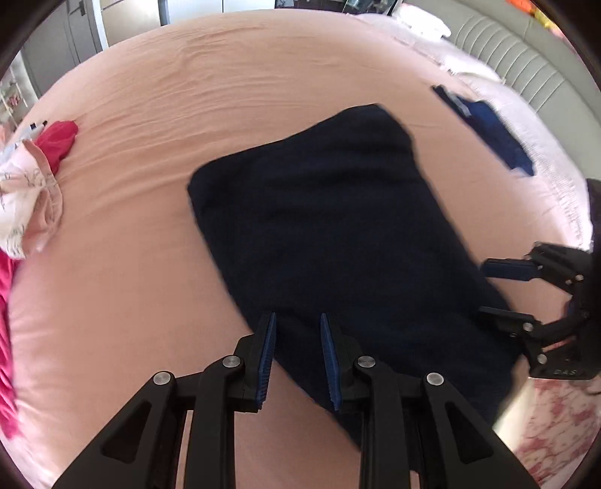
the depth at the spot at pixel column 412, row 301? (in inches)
about 5.5 in

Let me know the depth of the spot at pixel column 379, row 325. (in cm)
about 13.0 cm

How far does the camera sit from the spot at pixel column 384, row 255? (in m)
about 0.146 m

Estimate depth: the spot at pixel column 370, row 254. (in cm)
about 14.5 cm

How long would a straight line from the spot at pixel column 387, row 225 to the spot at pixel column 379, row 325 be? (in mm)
about 71 mm

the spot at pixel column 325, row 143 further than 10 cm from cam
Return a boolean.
true

